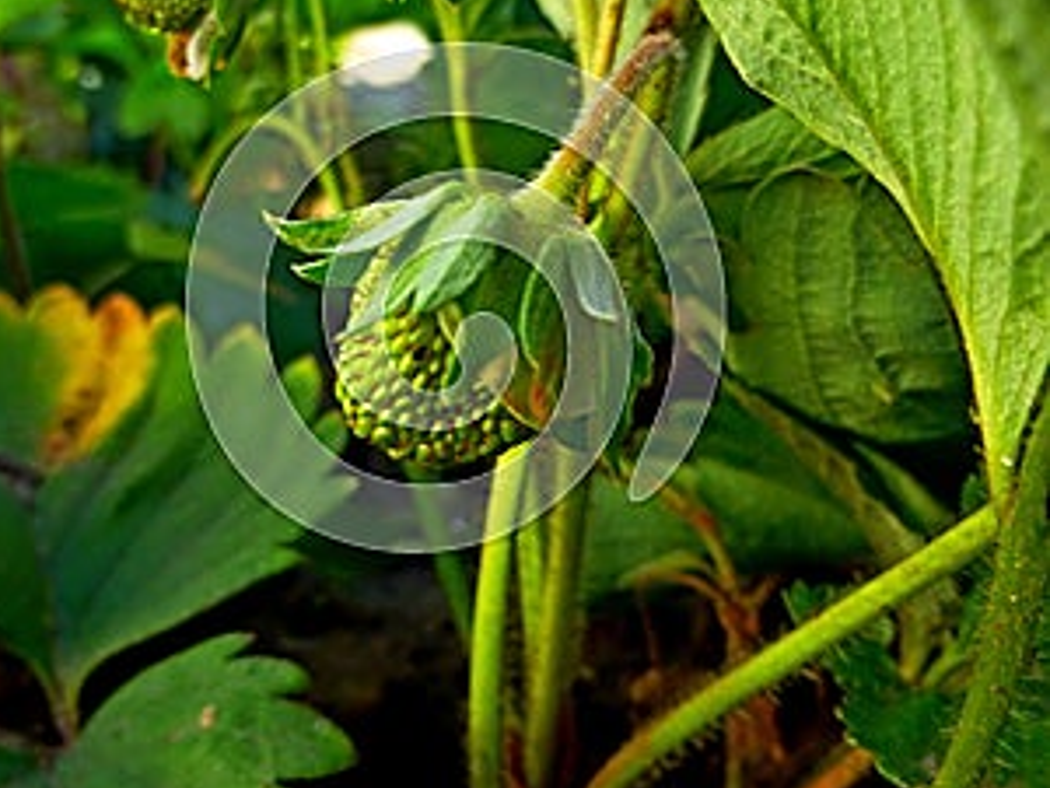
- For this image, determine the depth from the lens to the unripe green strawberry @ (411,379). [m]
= 0.181
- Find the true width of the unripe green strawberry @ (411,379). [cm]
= 1.5
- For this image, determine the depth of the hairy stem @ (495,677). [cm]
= 21.2
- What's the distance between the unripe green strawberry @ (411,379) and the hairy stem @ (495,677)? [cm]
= 4.2
